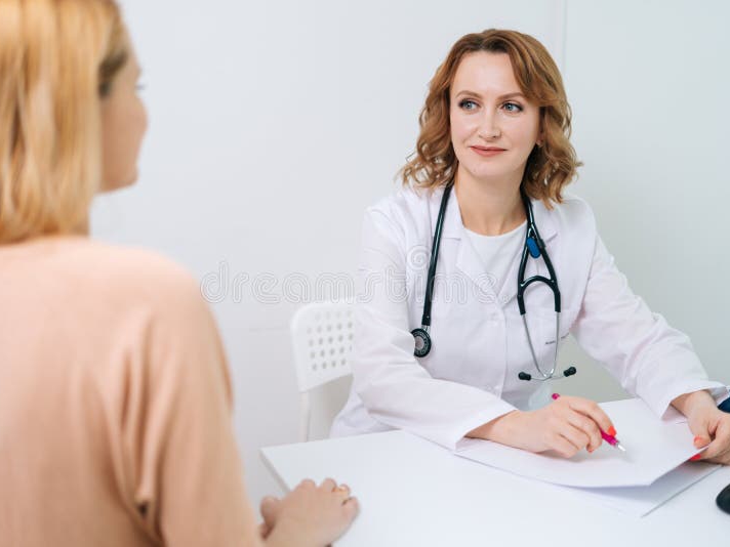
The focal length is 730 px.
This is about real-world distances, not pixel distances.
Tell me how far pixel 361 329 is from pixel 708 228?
158 centimetres

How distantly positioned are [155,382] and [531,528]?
1.79ft

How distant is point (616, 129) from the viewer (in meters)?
2.25

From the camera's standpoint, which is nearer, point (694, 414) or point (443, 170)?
point (694, 414)

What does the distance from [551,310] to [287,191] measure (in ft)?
2.47

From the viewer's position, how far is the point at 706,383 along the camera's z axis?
1.28 m

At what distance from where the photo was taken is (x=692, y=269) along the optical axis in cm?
245

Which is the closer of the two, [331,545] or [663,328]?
[331,545]

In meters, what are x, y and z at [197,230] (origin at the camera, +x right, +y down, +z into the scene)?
(-0.42, -0.11, 1.84)

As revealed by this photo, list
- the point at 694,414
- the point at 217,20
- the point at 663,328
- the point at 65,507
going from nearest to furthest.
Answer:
1. the point at 65,507
2. the point at 694,414
3. the point at 663,328
4. the point at 217,20

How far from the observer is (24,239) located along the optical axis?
0.57 metres

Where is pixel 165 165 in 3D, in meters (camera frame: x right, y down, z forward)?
(-0.49, -0.26, 1.79)

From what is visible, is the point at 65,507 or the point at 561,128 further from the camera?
the point at 561,128

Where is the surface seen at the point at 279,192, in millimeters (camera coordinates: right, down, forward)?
(-223, -212, 1901)

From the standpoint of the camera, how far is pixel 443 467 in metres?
1.05

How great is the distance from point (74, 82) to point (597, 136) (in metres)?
1.93

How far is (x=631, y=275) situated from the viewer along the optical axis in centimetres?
238

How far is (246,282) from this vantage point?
1906mm

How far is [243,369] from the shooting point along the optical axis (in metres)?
1.94

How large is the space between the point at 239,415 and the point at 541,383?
823 millimetres

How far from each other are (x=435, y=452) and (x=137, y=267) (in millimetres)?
693

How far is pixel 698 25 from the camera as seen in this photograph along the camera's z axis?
7.48 feet

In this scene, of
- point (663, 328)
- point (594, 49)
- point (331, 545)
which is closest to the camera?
point (331, 545)
